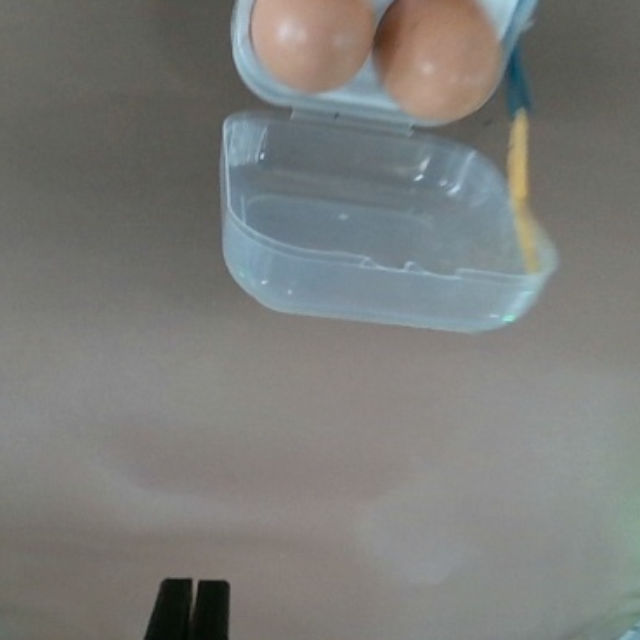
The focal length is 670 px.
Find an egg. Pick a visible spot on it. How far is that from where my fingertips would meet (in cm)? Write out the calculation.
Where the fingertips would meet: at (195, 620), depth ≈ 16.4 cm
Egg: at (311, 25), depth ≈ 22.7 cm
Forward = object depth - fingertip depth = 22.7 - 16.4 = 6.3 cm
Right of the fingertips ≈ 3.5 cm
Down from the fingertips ≈ -17.8 cm
Total distance = √(forward² + right² + down²) = √(6.3² + 3.5² + (-17.8)²) = 19.2 cm
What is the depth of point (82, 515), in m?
0.497
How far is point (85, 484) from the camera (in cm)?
47.0
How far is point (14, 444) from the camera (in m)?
0.438
